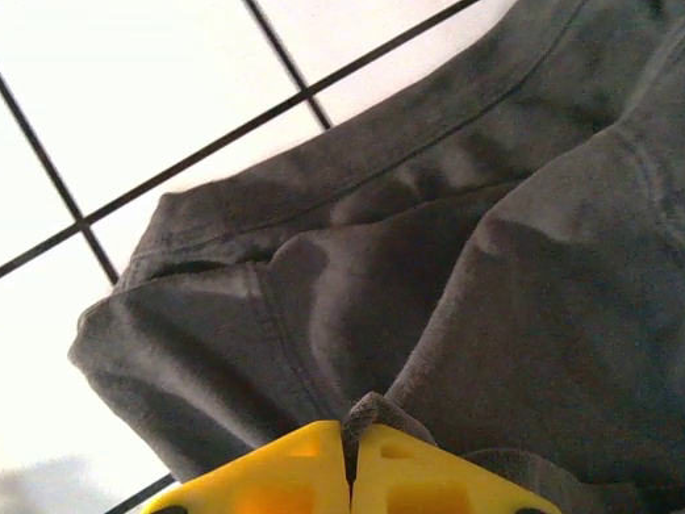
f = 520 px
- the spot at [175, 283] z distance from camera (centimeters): 17.8
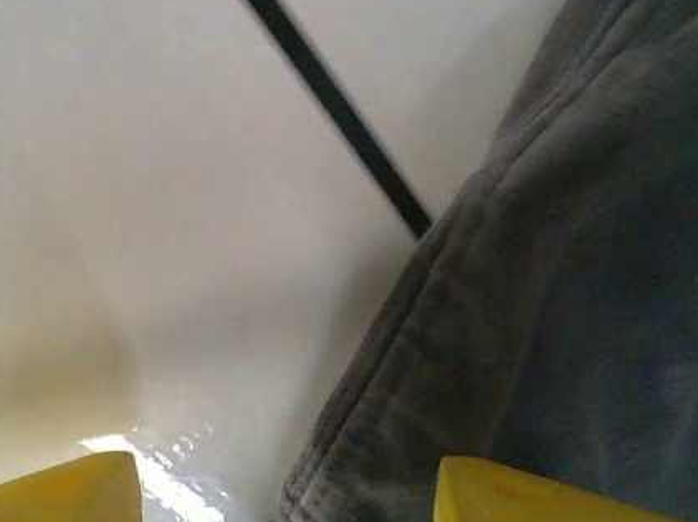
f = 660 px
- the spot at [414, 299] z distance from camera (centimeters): 9.7
